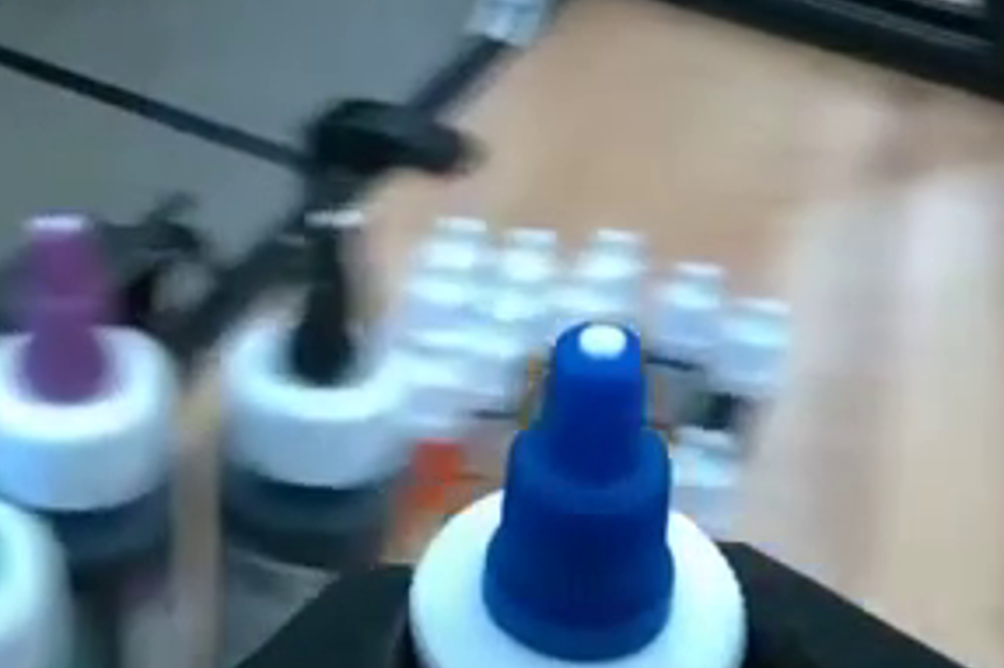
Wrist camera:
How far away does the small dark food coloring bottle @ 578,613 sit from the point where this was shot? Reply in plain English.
From where the picture was taken, the small dark food coloring bottle @ 578,613 is about 0.08 meters away.
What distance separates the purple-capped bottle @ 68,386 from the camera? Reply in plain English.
The purple-capped bottle @ 68,386 sits 0.15 meters from the camera.
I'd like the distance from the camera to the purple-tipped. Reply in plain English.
From the lens, the purple-tipped is about 0.15 meters away.
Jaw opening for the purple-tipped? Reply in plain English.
To grasp the purple-tipped, the gripper must open about 0.01 meters.
